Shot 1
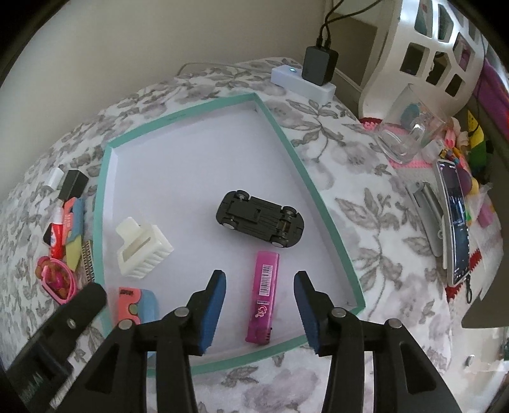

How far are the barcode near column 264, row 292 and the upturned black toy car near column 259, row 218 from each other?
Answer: The barcode near column 264, row 292 and the upturned black toy car near column 259, row 218 sit about 6.1 cm from each other.
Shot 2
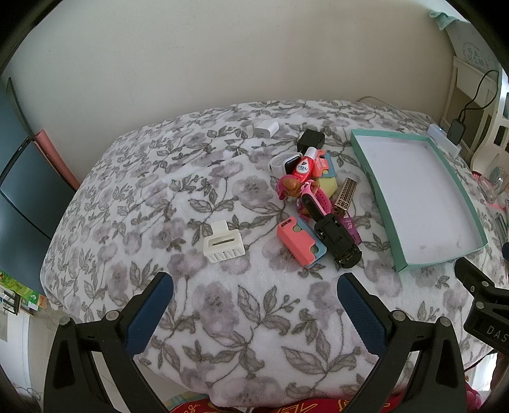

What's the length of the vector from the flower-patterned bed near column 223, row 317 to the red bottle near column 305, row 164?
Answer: The straight-line distance between the flower-patterned bed near column 223, row 317 and the red bottle near column 305, row 164 is 25.7 cm.
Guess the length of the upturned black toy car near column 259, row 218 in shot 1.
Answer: The estimated length of the upturned black toy car near column 259, row 218 in shot 1 is 7.5 cm.
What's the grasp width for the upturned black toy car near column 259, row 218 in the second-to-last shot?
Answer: Measured across, the upturned black toy car near column 259, row 218 in the second-to-last shot comes to 3.3 cm.
